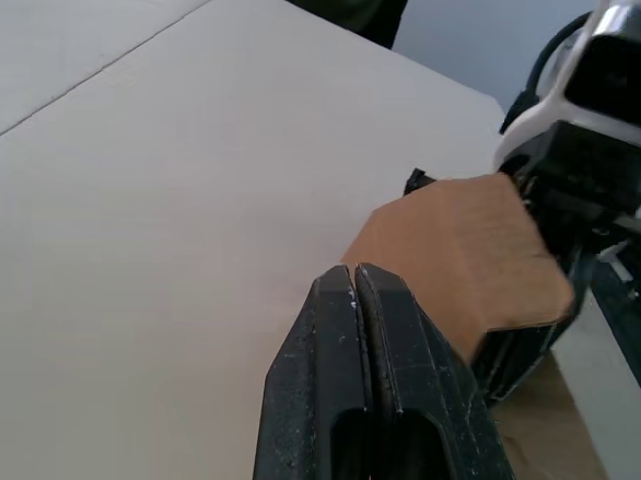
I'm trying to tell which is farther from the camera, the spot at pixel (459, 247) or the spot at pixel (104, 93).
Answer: the spot at pixel (104, 93)
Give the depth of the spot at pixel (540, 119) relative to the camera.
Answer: 16.7 cm
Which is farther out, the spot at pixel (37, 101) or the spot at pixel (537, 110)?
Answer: the spot at pixel (37, 101)
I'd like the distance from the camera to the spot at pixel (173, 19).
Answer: 41.2 cm
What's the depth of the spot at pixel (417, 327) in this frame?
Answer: 6.9 cm
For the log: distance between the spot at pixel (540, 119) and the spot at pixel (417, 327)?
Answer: 13.5 cm
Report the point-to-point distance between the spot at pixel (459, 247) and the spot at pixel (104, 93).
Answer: 26.5 cm
